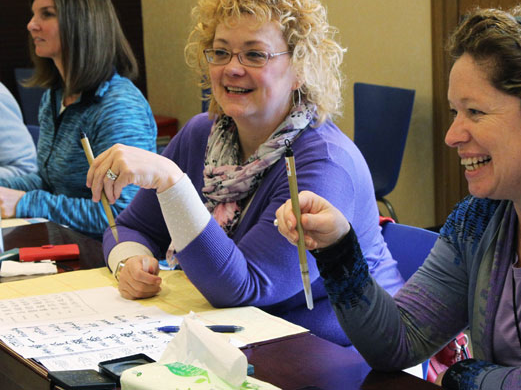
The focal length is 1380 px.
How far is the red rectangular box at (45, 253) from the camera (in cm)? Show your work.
Edge pixels: (18, 254), (79, 251)
True size parallel to the image plane ≈ 11.6 cm
Size in the image = √((79 − 18)² + (254 − 251)²) = 61 px
Distance = focal length × true size / size in the image = 1380 × 11.6 / 61 = 262.4 cm
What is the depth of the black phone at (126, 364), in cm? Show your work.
Edge pixels: (100, 373), (154, 360)
True size parallel to the image plane ≈ 8.2 cm
Size in the image = √((154 − 100)² + (373 − 360)²) = 56 px
Distance = focal length × true size / size in the image = 1380 × 8.2 / 56 = 202.1 cm
